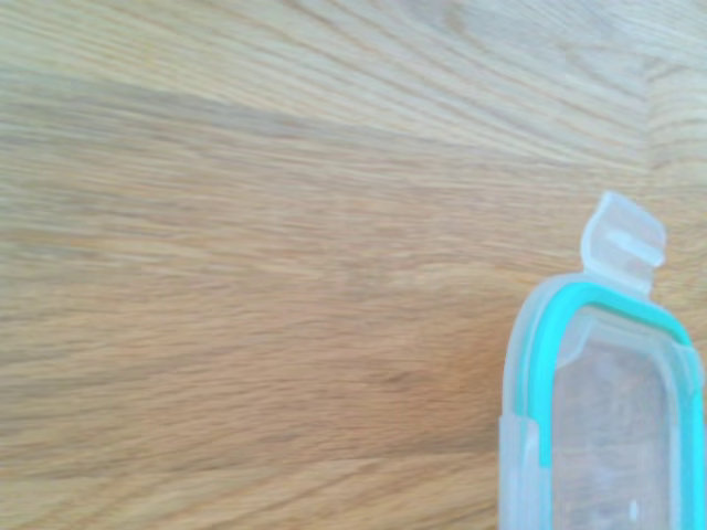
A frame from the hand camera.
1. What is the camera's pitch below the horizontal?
64°
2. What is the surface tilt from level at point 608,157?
0°
